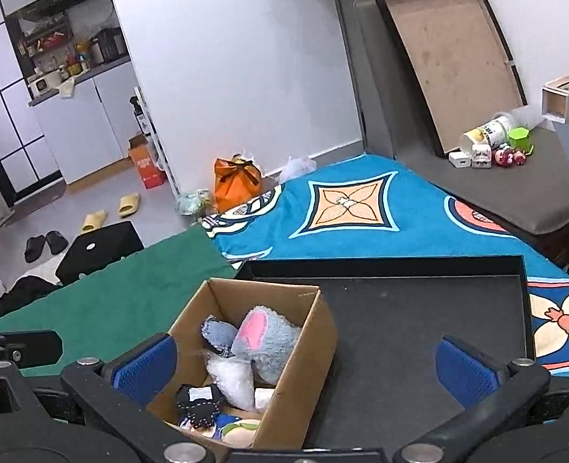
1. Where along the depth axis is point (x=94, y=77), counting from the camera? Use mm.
Roughly 2368 mm from the viewpoint.
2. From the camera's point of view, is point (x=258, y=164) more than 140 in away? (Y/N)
N
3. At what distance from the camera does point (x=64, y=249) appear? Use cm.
It's roughly 192.6 cm from the lens.
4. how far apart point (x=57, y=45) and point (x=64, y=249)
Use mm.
Somewhere around 1685 mm.
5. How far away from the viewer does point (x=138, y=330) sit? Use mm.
It's roughly 603 mm from the lens.
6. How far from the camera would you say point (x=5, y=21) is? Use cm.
About 226.5 cm.
